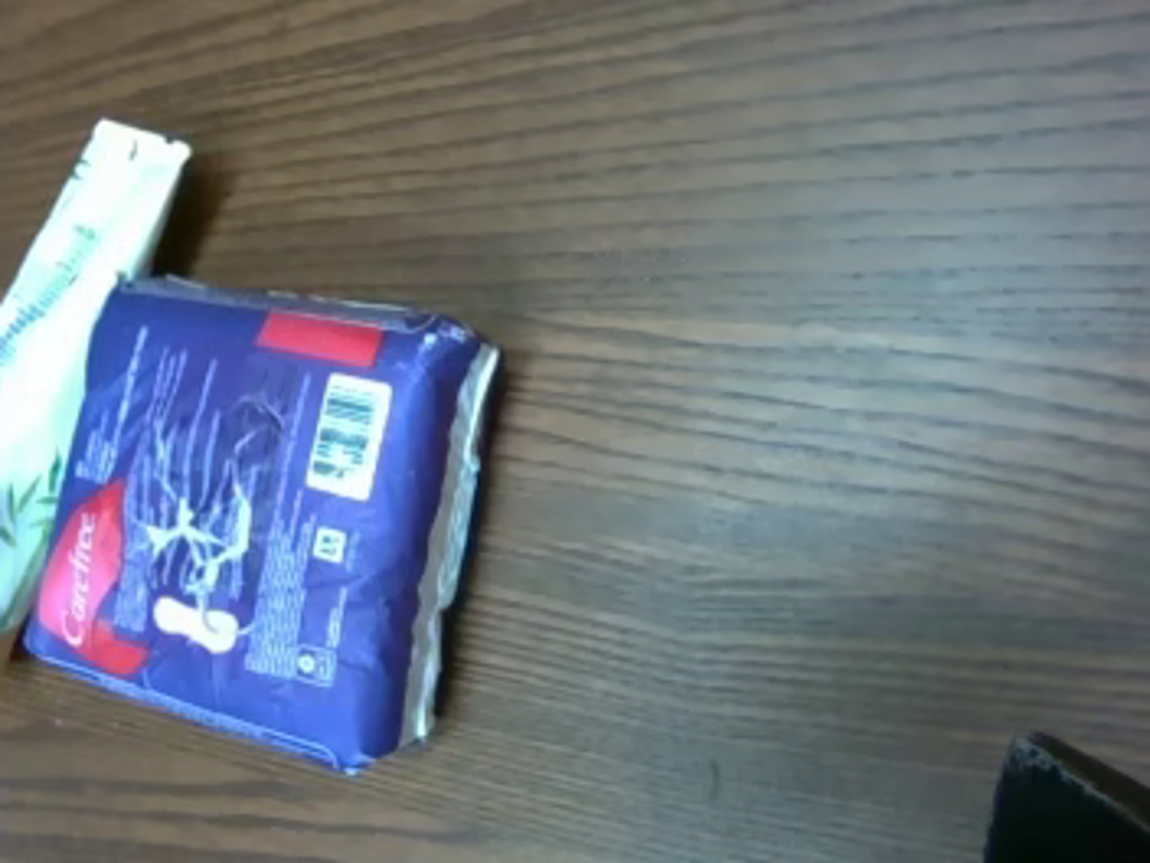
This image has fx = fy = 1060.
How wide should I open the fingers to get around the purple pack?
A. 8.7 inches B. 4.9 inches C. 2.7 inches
B
